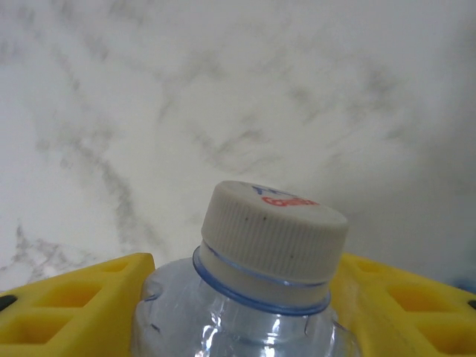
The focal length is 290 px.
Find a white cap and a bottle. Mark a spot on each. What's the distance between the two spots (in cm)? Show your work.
White cap: at (271, 245), depth ≈ 6.7 cm
Bottle: at (250, 297), depth ≈ 6.9 cm
Difference in the image plane ≈ 1.3 cm
Depth difference = 6.9 − 6.7 = 0.2 cm
Straight-line distance = √(difference in the image plane² + depth difference²) = √(1.3² + 0.2²) = 1.3 cm
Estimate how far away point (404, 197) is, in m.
0.207
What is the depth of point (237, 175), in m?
0.182
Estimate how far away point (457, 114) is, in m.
0.215
